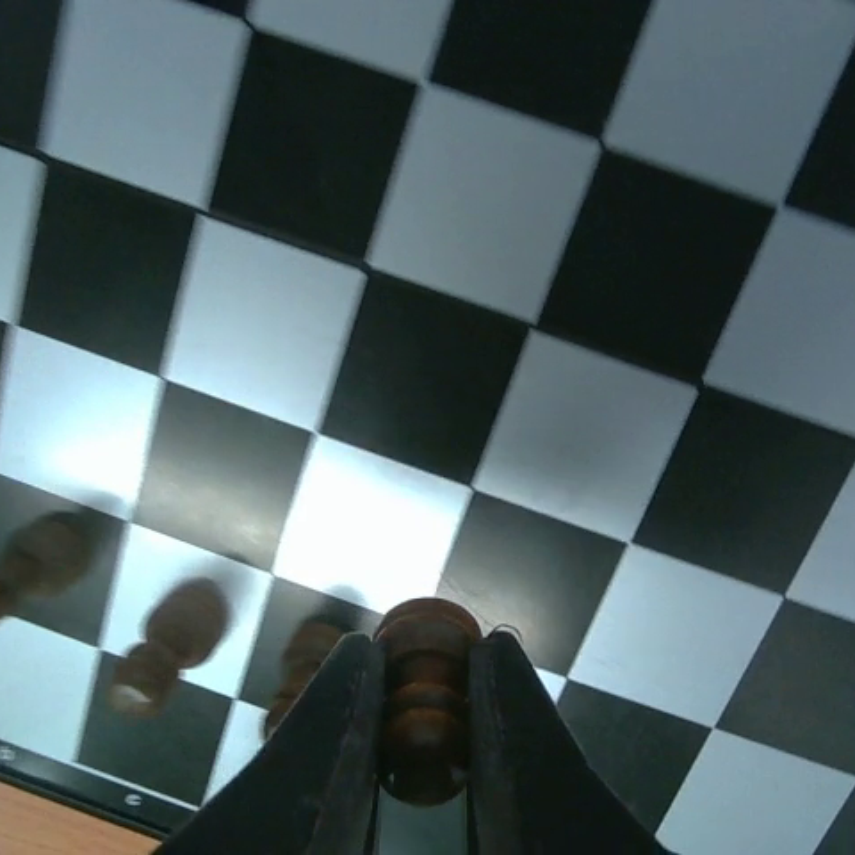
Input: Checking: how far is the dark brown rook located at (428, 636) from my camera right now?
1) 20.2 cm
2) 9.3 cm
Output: 2
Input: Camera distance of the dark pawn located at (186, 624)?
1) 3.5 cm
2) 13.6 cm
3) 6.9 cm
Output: 2
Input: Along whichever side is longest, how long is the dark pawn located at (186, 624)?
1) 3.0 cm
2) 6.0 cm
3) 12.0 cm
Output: 1
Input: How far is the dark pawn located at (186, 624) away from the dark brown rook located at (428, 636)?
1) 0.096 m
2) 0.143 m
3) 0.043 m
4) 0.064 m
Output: 4
